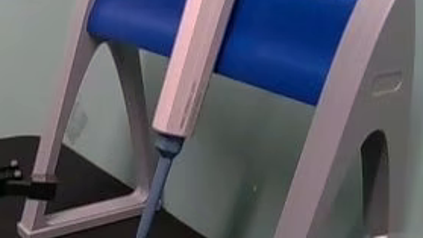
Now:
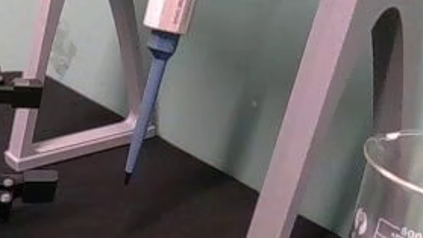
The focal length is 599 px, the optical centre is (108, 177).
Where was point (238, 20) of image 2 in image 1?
[242, 111]
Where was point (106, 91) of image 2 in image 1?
[116, 161]
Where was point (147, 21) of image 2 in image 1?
[156, 124]
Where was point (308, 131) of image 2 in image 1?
out of view
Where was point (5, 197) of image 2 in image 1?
out of view
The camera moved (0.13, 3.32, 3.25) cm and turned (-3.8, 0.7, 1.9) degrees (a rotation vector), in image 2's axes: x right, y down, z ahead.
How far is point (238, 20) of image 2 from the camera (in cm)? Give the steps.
Match in image 1: (242, 111)
Lens distortion: small
Without the rotation = (242, 111) rotated by (3.8, -0.7, -1.9) degrees = (233, 66)
Disparity in y = 66 − 20 = 46 px
Pixels from centre = 66 − 177 = -111 px
Depth = (focal length × move down − pixels from centre × move ahead) / disparity = (599 × 3.32 − (-111) × 3.25) / 46 = (1988.68 − (-360.75)) / 46 = 2349.43 / 46 = 51.1 cm
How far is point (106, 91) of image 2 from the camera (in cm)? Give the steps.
Match in image 1: (116, 161)
Lens distortion: small
Without the rotation = (116, 161) rotated by (3.8, -0.7, -1.9) degrees = (107, 121)
Disparity in y = 121 − 91 = 30 px
Pixels from centre = 121 − 177 = -56 px
Depth = (focal length × move down − pixels from centre × move ahead) / disparity = (599 × 3.32 − (-56) × 3.25) / 30 = (1988.68 − (-182)) / 30 = 2170.68 / 30 = 72.4 cm
